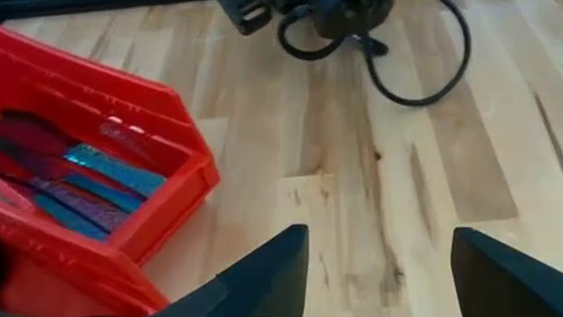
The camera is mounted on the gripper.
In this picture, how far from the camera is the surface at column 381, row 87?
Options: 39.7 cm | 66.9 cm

39.7 cm

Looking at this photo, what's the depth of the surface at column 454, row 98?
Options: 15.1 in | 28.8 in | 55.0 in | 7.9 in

15.1 in

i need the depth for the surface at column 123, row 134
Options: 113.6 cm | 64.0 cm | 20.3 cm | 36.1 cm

36.1 cm

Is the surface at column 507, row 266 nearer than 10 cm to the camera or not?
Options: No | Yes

Yes

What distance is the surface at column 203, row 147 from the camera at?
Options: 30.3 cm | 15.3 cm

30.3 cm

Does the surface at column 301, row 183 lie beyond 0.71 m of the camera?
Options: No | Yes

No

